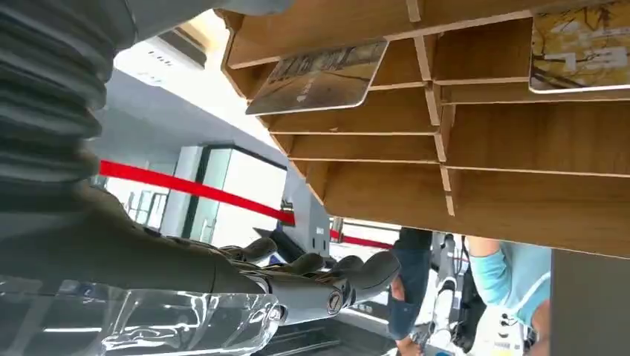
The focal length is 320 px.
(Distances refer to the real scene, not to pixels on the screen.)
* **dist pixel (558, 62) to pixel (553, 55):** 0.3 centimetres.
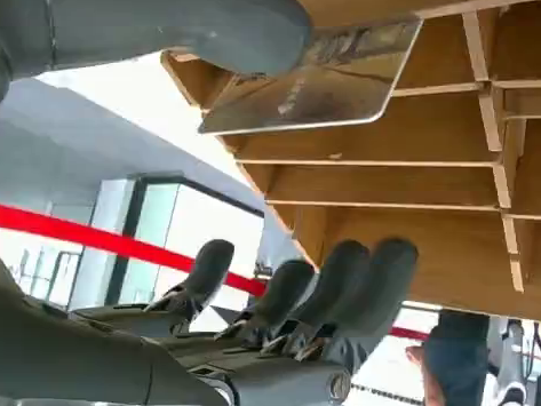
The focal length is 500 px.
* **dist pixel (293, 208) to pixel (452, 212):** 7.4 centimetres.
